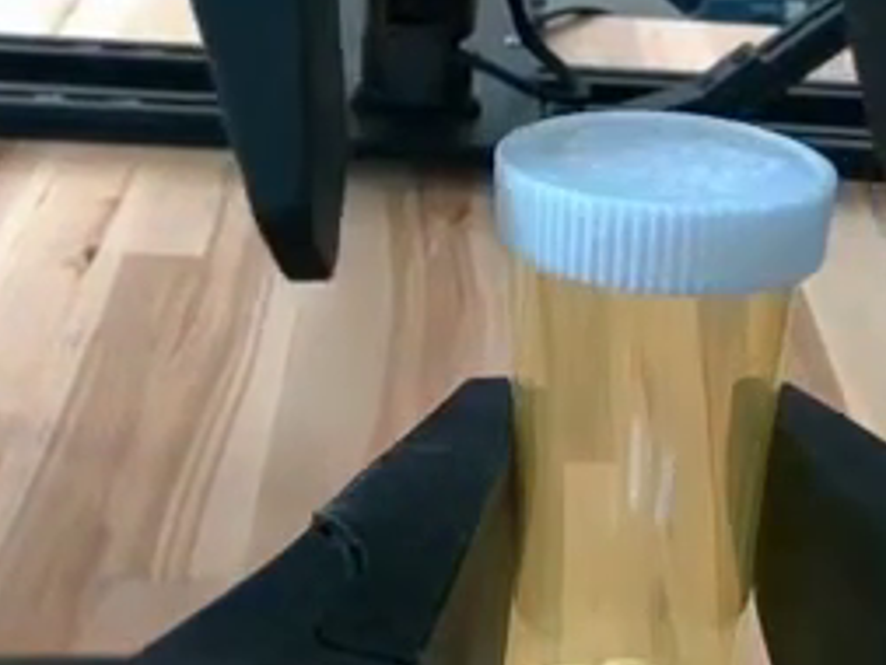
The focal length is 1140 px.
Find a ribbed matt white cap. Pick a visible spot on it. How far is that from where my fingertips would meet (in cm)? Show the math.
Where the fingertips would meet: pixel (648, 439), depth ≈ 11.0 cm
Ribbed matt white cap: pixel (656, 201), depth ≈ 8.1 cm
Ahead = object depth − fingertip depth = 8.1 − 11.0 = -2.9 cm
Right of the fingertips ≈ -0.2 cm
Down from the fingertips ≈ -2.2 cm
Distance = √(ahead² + right² + down²) = √((-2.9)² + (-0.2)² + (-2.2)²) = 3.6 cm
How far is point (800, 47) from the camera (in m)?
0.538
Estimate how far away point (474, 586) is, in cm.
7.3
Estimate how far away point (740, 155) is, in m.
0.093
